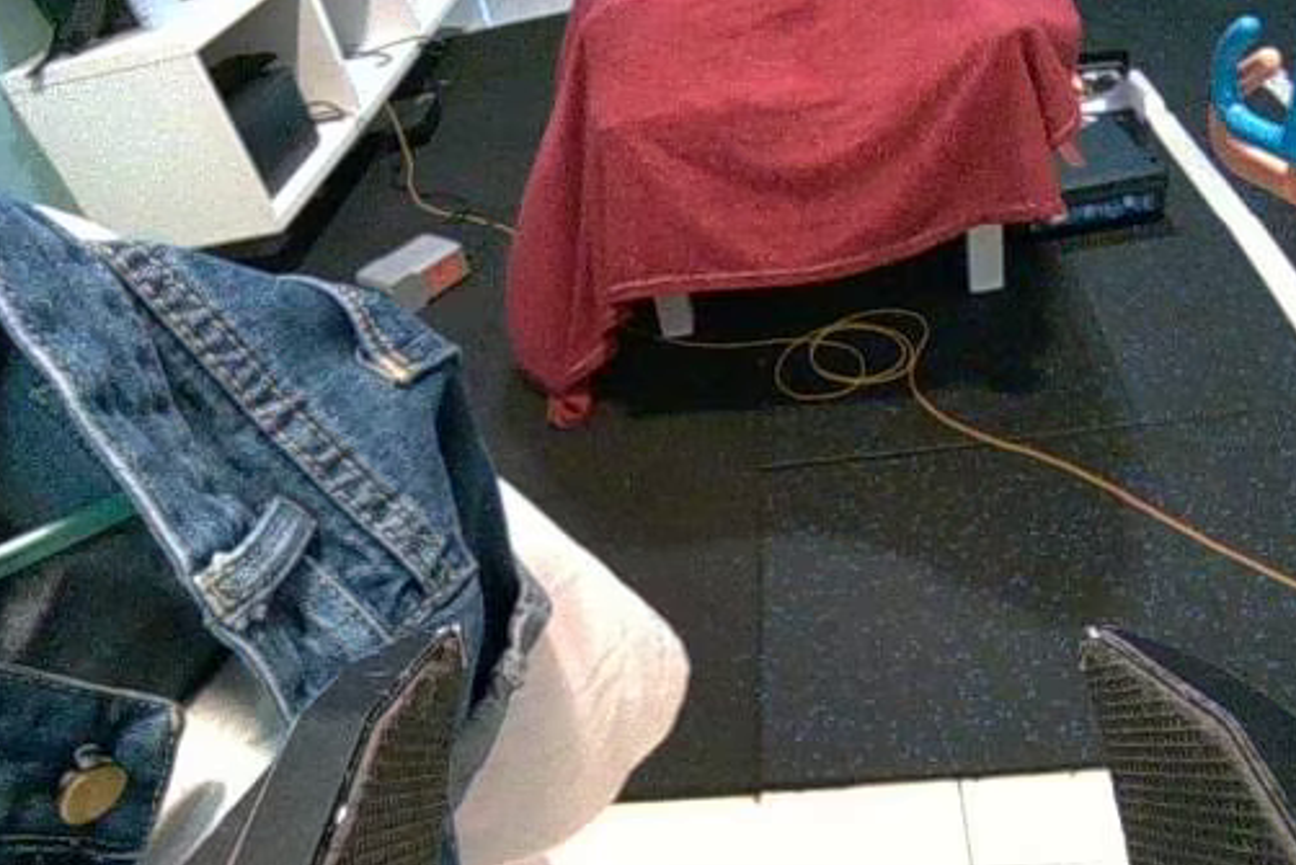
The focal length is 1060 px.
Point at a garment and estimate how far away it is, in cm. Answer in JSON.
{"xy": [801, 109], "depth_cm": 112.1}
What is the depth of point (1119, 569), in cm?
107.9
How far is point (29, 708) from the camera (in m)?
0.238
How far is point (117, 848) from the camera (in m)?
0.250
